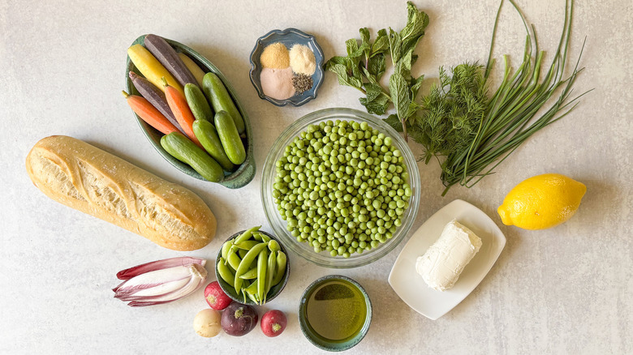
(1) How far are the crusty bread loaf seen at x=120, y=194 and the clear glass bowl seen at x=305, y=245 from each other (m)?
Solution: 0.215 m.
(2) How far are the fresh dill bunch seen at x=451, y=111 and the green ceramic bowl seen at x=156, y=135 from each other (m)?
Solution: 0.332 m.
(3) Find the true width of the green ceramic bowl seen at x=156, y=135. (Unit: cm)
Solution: 10.7 cm.
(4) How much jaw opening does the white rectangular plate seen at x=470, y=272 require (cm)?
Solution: 9.3 cm.
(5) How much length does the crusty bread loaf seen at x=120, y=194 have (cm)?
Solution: 22.8 cm.
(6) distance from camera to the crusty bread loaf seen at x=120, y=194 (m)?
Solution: 0.541 m.
